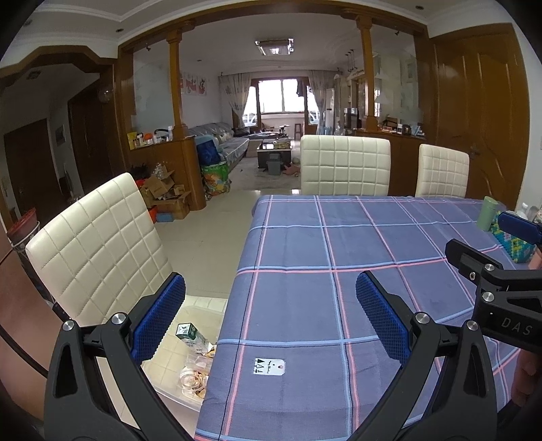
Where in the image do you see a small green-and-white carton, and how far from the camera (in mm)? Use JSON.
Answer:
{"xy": [186, 331], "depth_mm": 438}

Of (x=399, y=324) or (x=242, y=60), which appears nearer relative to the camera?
(x=399, y=324)

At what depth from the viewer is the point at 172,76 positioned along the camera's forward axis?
5.549 ft

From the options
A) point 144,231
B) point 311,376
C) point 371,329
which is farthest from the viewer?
point 144,231

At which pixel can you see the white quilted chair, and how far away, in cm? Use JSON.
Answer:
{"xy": [98, 244], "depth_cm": 37.0}

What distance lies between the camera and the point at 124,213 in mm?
460

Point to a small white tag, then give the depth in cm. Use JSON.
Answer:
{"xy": [269, 366], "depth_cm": 23.6}

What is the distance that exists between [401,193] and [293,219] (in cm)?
203.2

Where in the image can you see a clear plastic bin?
(203, 310)

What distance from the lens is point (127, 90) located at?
5.749ft

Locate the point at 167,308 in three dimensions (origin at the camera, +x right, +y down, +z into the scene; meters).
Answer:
(-0.050, 0.043, 0.085)

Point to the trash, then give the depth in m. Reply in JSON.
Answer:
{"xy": [195, 360], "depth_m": 0.455}

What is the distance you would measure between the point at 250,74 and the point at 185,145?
4.31 meters

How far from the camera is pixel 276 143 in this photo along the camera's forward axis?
337.6cm

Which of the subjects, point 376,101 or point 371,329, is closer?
point 371,329

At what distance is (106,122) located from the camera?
5.857 feet

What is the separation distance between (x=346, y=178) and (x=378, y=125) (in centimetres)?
163.4

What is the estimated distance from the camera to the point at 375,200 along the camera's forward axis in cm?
67.3

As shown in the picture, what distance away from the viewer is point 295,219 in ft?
1.93

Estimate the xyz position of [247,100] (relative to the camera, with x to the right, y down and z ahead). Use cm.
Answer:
(-63.2, -330.4, 521.9)

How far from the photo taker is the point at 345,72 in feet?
12.94

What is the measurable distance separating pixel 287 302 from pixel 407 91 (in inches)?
112.00
